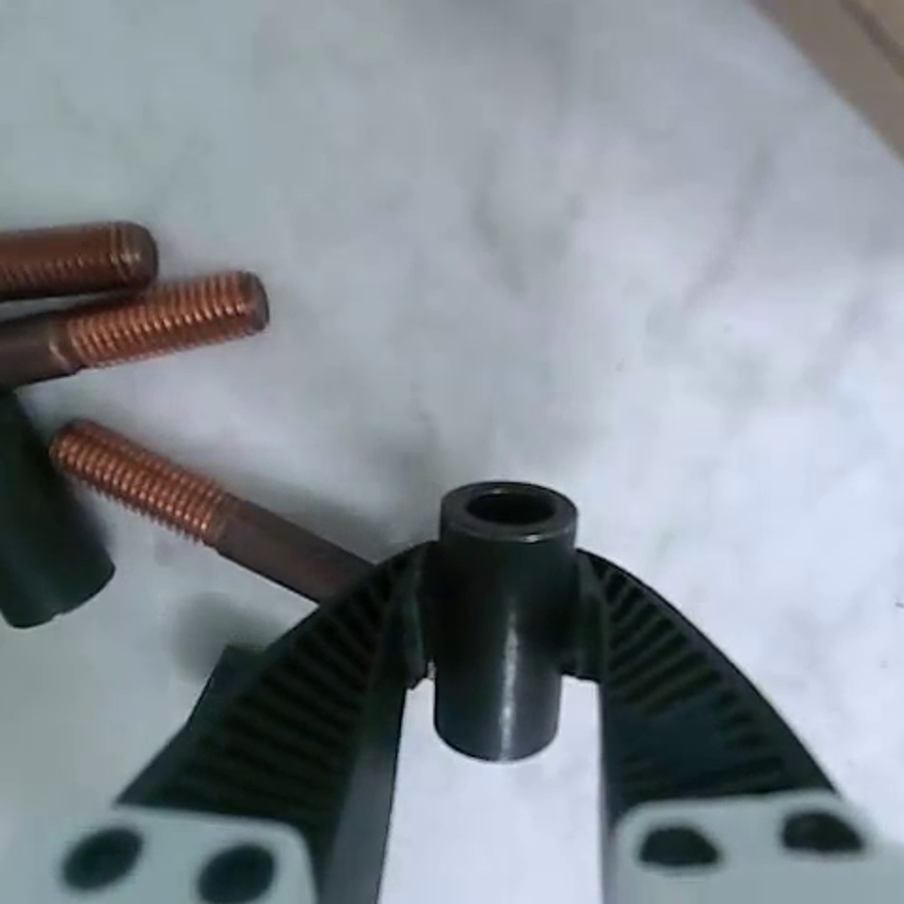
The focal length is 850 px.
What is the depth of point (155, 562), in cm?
14.6
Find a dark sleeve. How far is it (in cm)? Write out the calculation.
Pixel: (505, 643)
Edges: (503, 762), (509, 483)
Span in the image = √((509 − 503)² + (762 − 483)²) = 279 px
Actual span ≈ 4.1 cm
Distance = focal length × actual span ÷ span in the image = 850 × 4.1 ÷ 279 = 12.5 cm
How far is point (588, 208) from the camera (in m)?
0.123
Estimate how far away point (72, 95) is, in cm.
11.9
